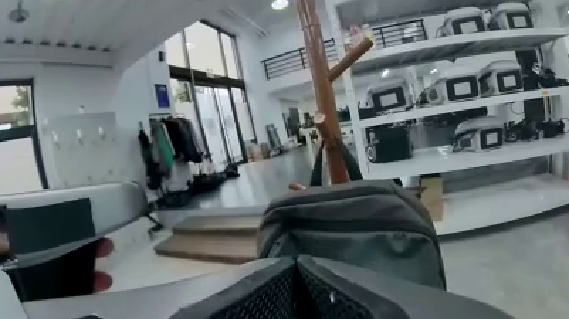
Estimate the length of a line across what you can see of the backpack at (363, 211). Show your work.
Real size ≈ 20.8 cm
Opposite edges: (279, 197), (432, 223)
Size in pixels = √((432 − 279)² + (223 − 197)²) = 155 px
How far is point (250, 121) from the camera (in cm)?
710.9
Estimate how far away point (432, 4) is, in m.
1.30
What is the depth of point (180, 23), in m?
2.22
